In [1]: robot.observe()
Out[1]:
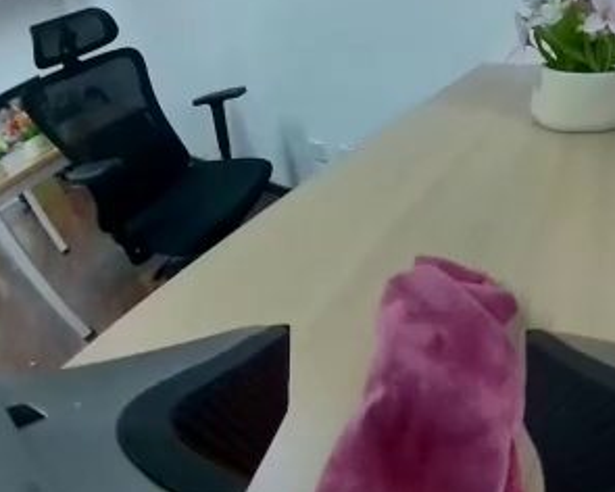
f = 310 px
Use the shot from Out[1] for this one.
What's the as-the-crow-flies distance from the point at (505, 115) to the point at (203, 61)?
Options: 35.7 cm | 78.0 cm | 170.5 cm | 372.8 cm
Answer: 170.5 cm
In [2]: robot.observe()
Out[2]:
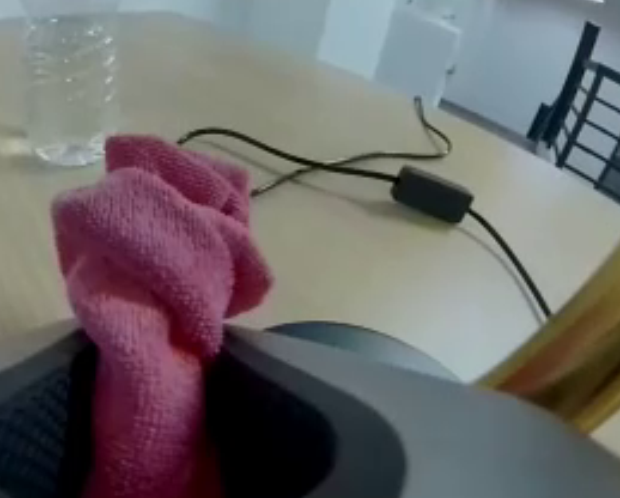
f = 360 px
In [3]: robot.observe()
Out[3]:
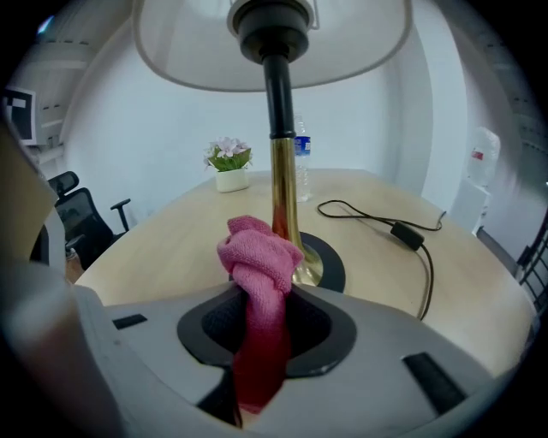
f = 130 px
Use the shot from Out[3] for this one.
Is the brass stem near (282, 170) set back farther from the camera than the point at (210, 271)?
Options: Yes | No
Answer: No
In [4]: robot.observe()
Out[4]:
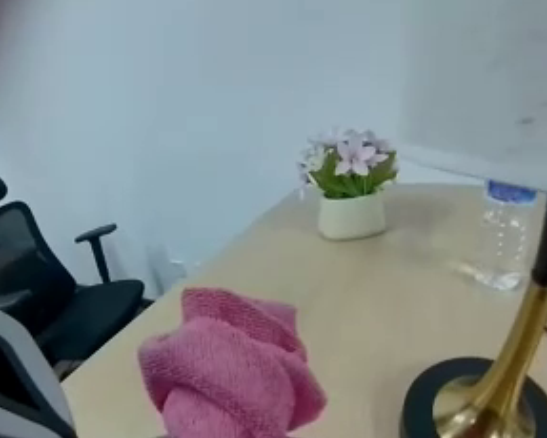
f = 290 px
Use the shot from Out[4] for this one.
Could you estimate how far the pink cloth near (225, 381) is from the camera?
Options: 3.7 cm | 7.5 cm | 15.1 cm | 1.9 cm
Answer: 7.5 cm
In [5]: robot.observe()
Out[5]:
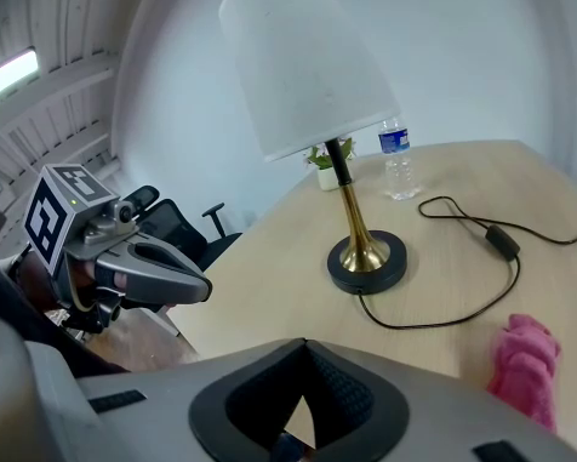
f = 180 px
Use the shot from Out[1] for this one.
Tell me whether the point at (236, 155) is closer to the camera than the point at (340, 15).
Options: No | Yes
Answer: No
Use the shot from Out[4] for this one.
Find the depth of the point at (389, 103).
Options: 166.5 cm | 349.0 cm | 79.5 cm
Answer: 79.5 cm
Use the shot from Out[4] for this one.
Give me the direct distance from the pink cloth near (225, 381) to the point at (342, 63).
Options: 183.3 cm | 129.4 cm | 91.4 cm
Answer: 91.4 cm
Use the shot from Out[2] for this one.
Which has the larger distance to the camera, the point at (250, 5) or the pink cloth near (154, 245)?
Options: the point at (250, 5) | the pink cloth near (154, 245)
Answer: the point at (250, 5)
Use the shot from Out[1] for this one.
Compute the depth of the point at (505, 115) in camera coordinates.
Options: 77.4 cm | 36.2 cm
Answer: 36.2 cm
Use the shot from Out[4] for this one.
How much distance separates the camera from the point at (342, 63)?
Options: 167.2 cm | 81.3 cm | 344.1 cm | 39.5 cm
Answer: 81.3 cm
